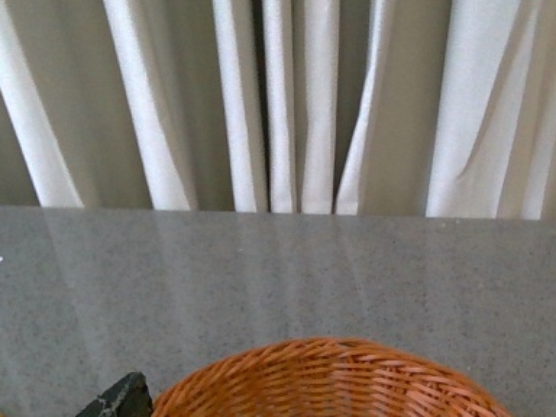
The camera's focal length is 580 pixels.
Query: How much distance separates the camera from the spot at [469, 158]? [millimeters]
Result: 556mm
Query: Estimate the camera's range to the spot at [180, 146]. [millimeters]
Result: 629mm
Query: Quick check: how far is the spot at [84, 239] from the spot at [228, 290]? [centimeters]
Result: 18.8cm
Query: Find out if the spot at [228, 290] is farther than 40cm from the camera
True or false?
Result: True
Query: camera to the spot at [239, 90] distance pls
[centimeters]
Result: 56.3cm
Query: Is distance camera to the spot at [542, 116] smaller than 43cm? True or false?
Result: False
